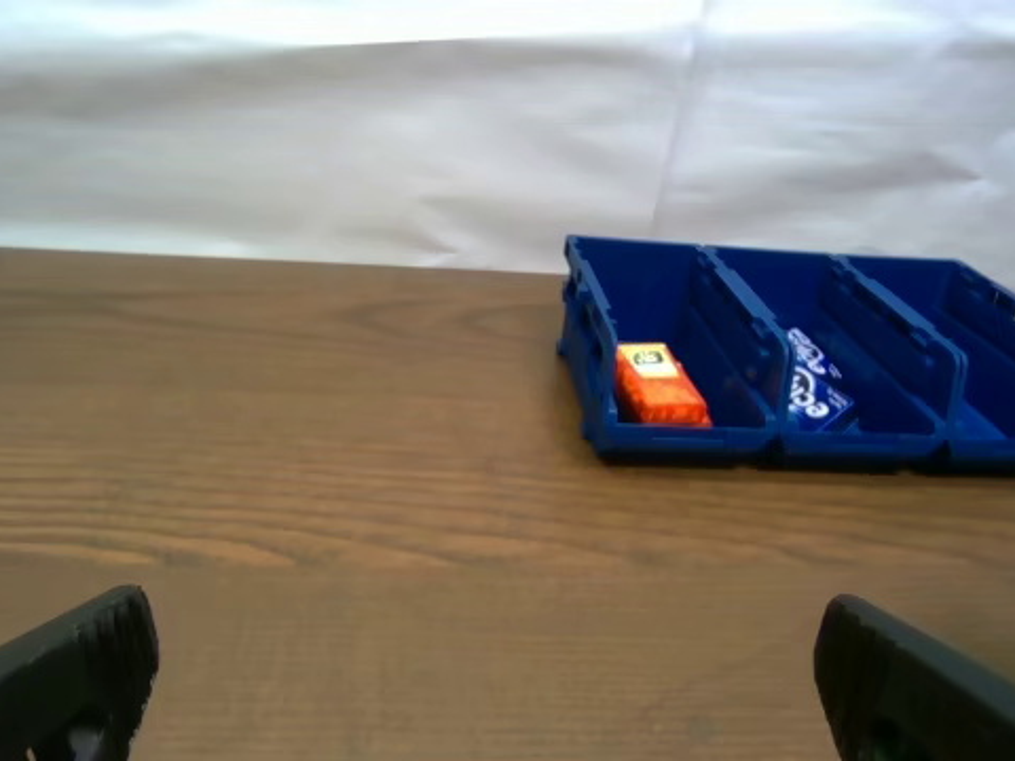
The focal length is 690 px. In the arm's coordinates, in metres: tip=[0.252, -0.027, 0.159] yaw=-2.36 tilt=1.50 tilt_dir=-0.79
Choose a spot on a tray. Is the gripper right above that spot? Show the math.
Tray: at (825, 432)
Going straight down, the gripper lands: below the image
Error right in the image ≈ 0.191 m
Error up in the image ≈ 0.260 m
Image right, in the arm's axes = (cos(yaw), sin(yaw)) = (cos(-2.36), sin(-2.36)) = (-0.710, -0.704)
Image up, in the arm's axes = (-sin(yaw), cos(yaw)) = (0.704, -0.710)
Move = error right * image right + error up * image up = 0.191 * (-0.710, -0.704) + 0.260 * (0.704, -0.710) = (0.047, -0.319) m
New position = tip + move = (0.252, -0.027) + (0.047, -0.319) = (0.299, -0.346) m
Length of the move = sqrt(0.047^2 + (-0.319)^2) = 0.322 m
Lined up (within 0.02 m)? 0.322 >= 0.02, so no
